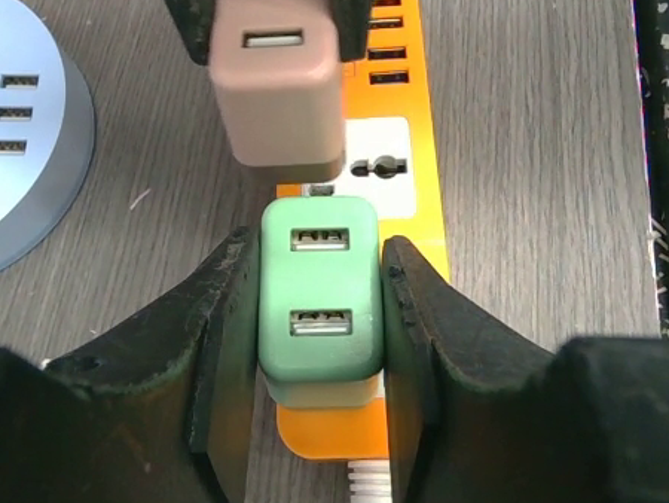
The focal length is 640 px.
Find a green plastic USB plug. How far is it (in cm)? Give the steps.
Pixel: (318, 231)
Edges: (321, 197), (321, 407)
Size in pixels = 407 - 197 = 210 px
Actual size ≈ 4.4 cm
Distance = focal length × actual size / size in pixels = 640 × 4.4 / 210 = 13.4 cm
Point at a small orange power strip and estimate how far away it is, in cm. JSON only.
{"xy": [327, 433], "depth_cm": 15.5}
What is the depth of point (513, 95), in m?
0.237
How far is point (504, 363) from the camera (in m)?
0.074
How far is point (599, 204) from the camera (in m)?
0.218
